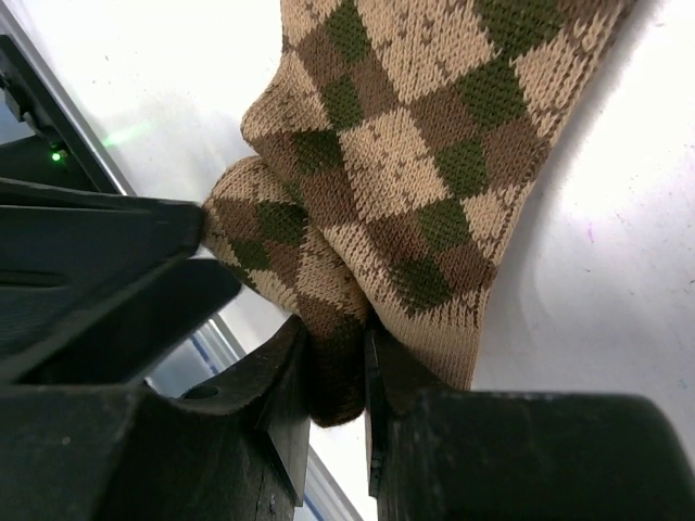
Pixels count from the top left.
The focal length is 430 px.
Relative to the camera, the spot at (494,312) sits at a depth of 11.8 cm.
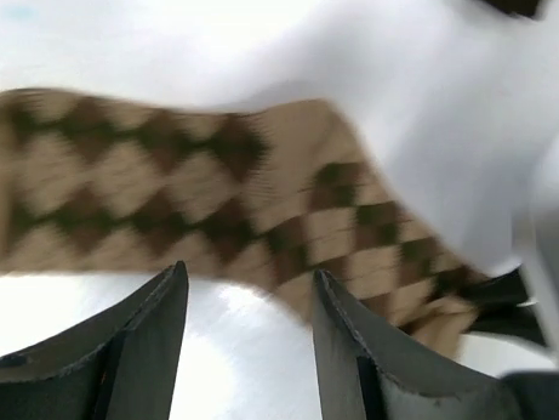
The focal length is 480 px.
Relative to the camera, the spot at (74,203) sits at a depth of 20.1 cm.
